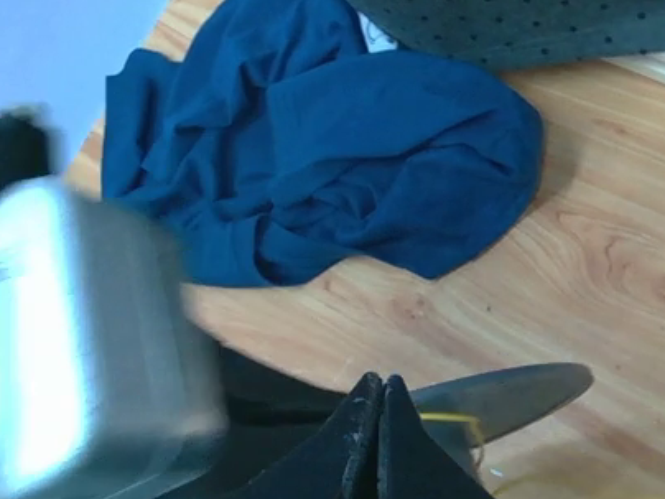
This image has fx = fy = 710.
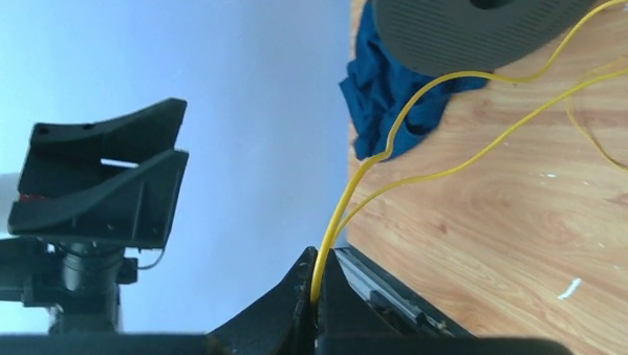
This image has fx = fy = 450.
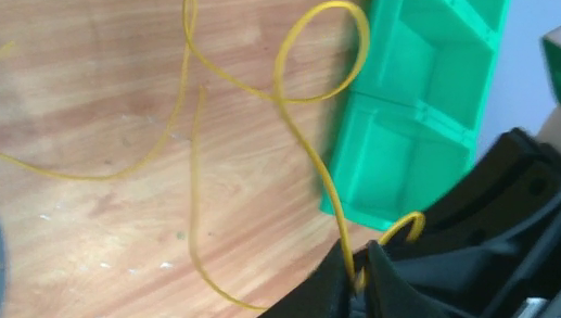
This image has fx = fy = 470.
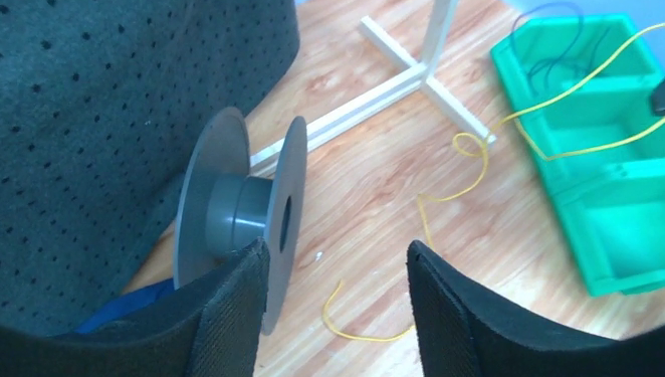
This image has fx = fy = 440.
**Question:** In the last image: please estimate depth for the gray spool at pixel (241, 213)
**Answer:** Roughly 340 millimetres

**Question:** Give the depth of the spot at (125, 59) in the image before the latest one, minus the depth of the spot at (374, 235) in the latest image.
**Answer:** -164 millimetres

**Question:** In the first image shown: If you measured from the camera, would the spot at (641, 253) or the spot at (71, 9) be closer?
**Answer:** The spot at (641, 253)

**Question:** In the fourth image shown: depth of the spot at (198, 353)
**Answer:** Roughly 78 millimetres

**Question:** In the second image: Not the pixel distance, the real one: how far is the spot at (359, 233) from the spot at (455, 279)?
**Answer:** Roughly 320 millimetres

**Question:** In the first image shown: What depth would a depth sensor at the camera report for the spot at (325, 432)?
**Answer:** Roughly 108 millimetres

